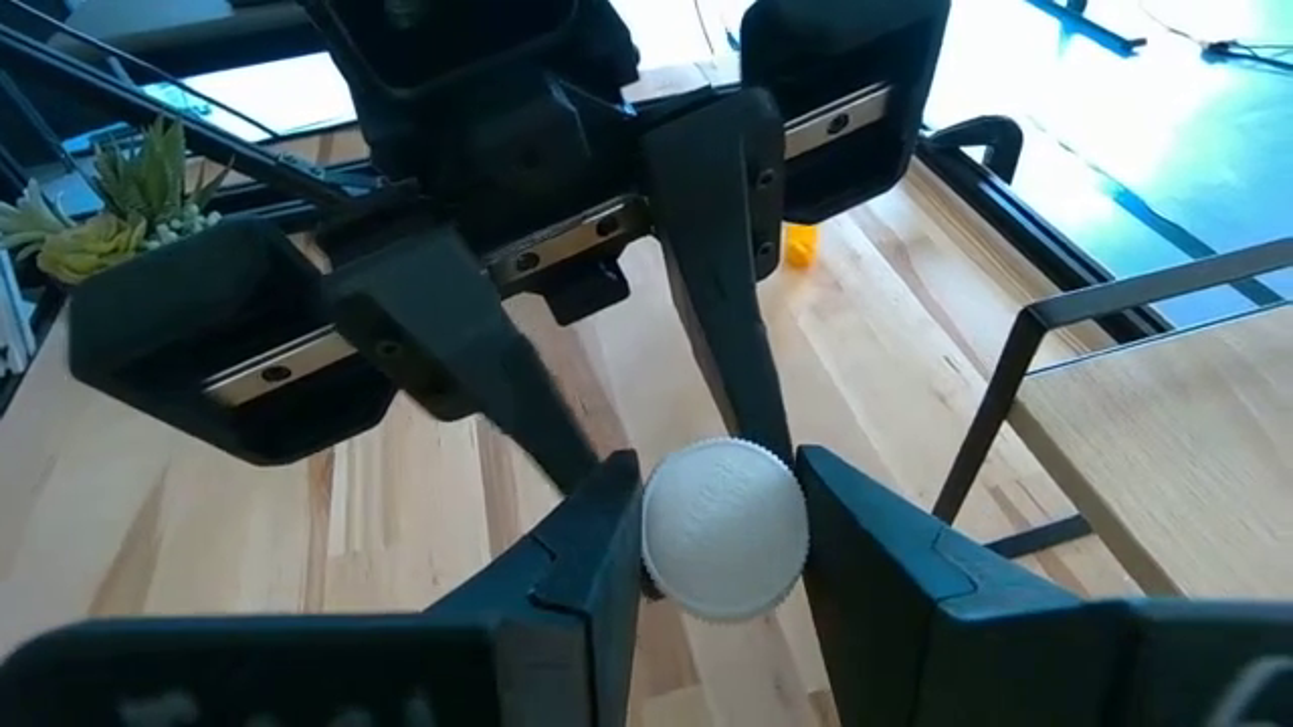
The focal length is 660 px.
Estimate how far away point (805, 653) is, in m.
0.304
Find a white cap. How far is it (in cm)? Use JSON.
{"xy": [724, 513], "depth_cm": 9.5}
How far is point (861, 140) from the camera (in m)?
0.162
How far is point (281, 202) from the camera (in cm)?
57.2
